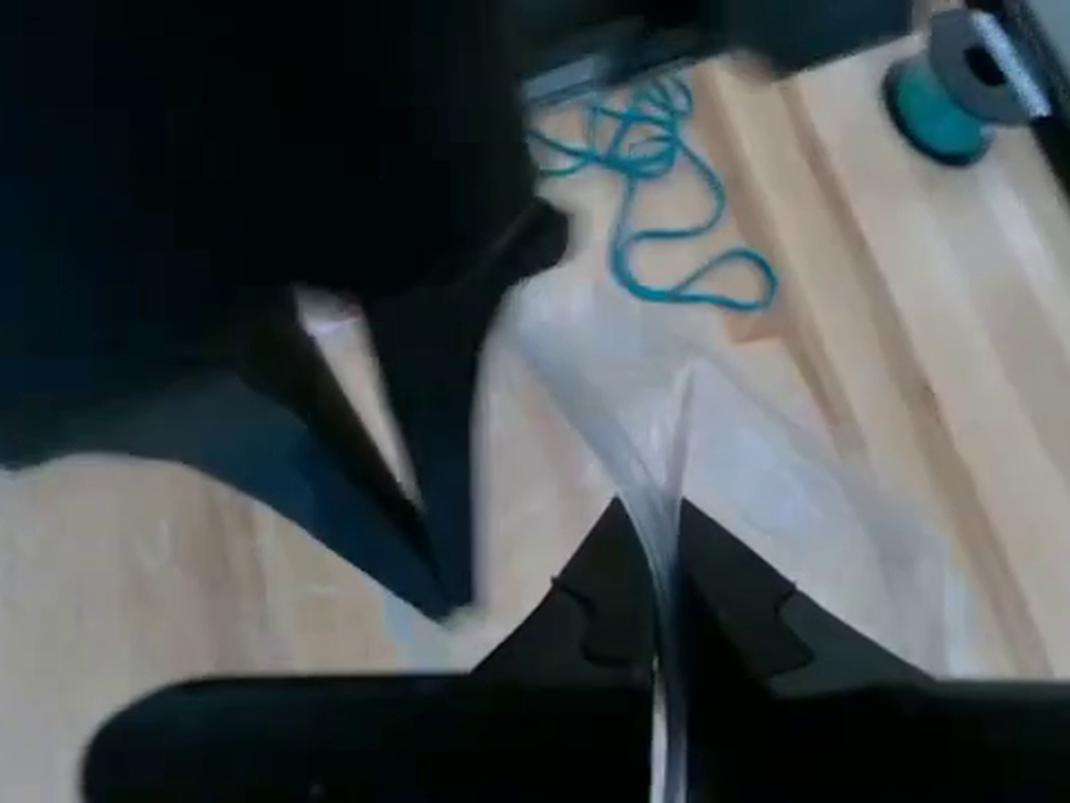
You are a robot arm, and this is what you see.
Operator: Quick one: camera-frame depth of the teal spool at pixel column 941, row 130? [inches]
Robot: 13.9 in
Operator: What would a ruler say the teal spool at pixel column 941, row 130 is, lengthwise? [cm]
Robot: 6.4 cm
